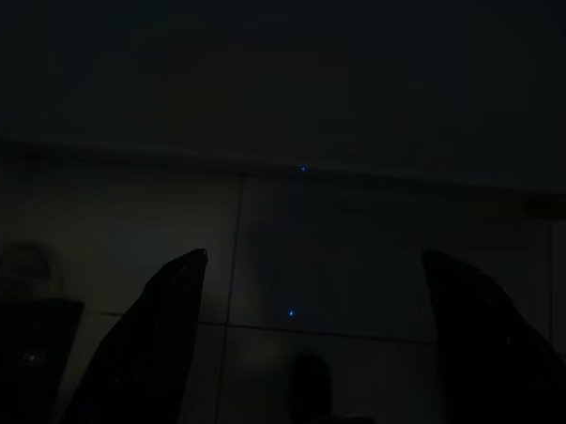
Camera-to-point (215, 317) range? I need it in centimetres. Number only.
62.0
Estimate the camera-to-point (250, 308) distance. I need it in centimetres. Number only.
62.1
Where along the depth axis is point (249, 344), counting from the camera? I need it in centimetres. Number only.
61.3
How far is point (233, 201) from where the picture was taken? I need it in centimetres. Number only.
64.6
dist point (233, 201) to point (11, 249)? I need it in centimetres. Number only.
38.0
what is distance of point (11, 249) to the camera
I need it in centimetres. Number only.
63.2
